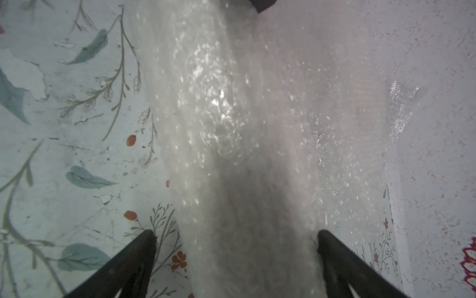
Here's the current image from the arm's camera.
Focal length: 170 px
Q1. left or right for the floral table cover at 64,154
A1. Relative to my fingers, the floral table cover at 64,154 is on my left.

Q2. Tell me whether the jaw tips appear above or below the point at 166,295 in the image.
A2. The jaw tips appear above the point at 166,295 in the image.

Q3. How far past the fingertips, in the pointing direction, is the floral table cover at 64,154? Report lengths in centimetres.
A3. The forward distance from the fingertips along the tool axis to the floral table cover at 64,154 is 3 centimetres.

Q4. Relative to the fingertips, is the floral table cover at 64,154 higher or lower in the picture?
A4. In the picture, the floral table cover at 64,154 appears higher than the fingertips.

